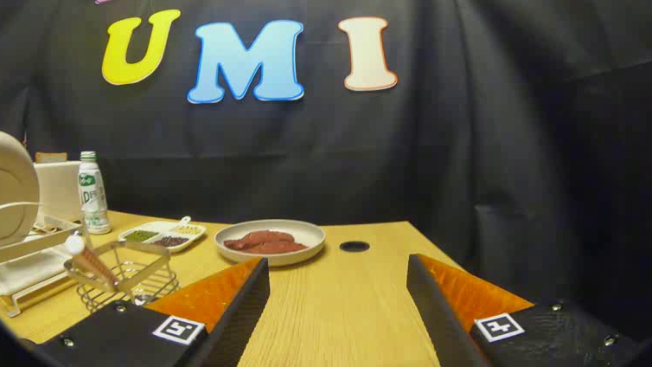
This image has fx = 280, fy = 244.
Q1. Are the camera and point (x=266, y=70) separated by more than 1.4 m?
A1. No.

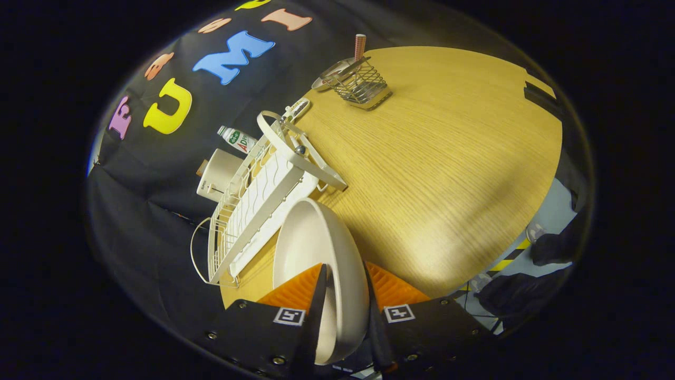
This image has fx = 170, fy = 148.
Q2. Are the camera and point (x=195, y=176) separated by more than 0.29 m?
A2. Yes.

